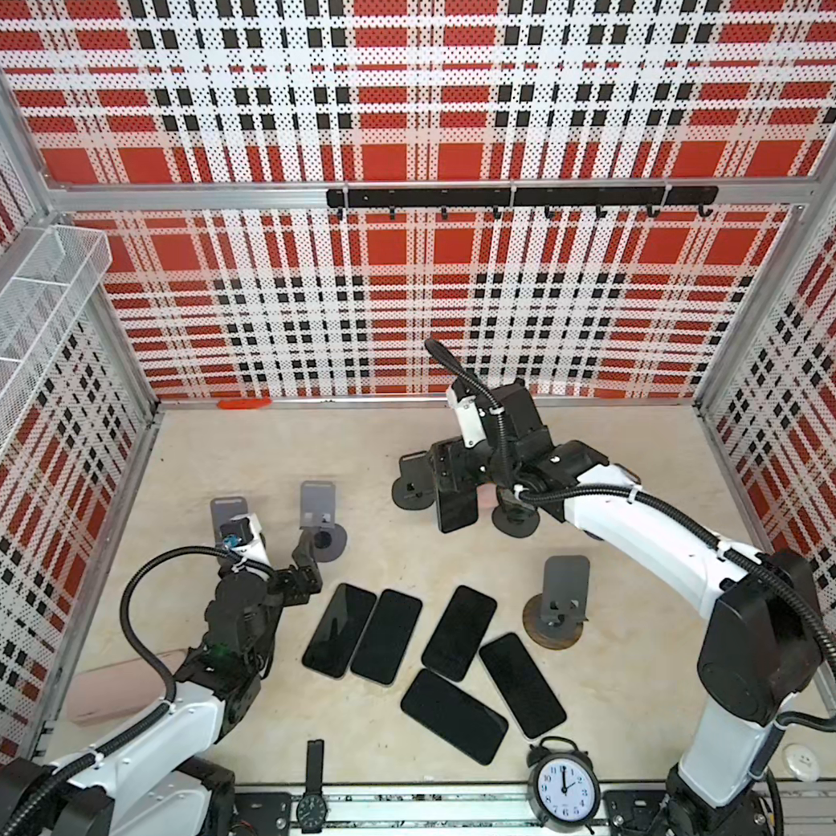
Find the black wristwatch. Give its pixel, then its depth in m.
(312, 807), 0.760 m
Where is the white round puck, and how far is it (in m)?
(798, 758), 0.793 m
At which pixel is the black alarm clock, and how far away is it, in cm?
(562, 785), 75.6 cm
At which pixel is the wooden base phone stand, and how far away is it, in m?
(556, 617), 0.871 m
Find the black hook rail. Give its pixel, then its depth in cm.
(390, 199), 90.4 cm
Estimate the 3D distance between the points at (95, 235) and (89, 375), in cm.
27.6
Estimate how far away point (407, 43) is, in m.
0.77
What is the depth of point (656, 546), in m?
0.53
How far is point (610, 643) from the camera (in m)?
0.90
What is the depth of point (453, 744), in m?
0.81
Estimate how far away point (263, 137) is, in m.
0.86
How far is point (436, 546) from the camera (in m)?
1.02
